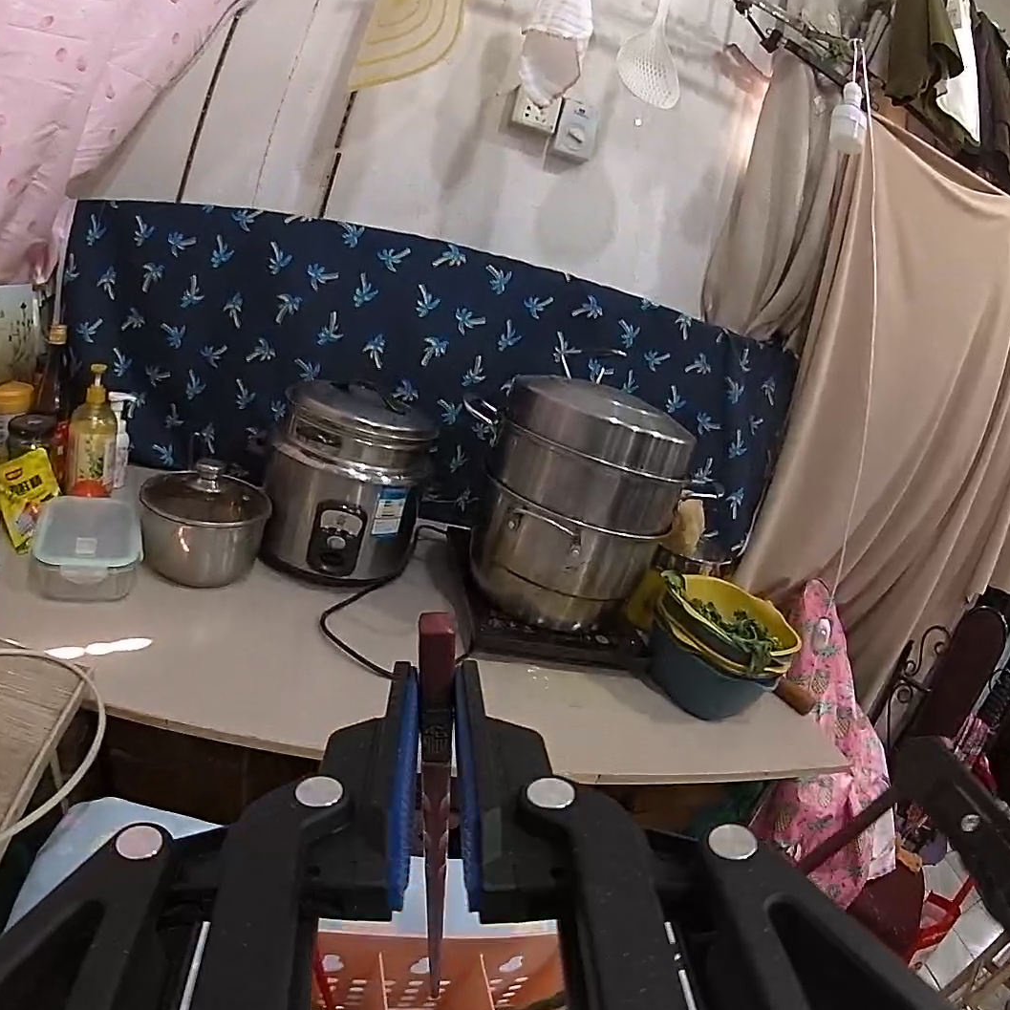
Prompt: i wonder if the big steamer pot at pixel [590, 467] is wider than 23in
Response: no

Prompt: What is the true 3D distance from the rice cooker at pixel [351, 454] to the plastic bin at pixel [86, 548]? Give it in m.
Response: 0.367

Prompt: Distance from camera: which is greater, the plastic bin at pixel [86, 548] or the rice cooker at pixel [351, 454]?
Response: rice cooker

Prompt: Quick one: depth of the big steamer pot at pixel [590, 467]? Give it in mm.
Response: 714

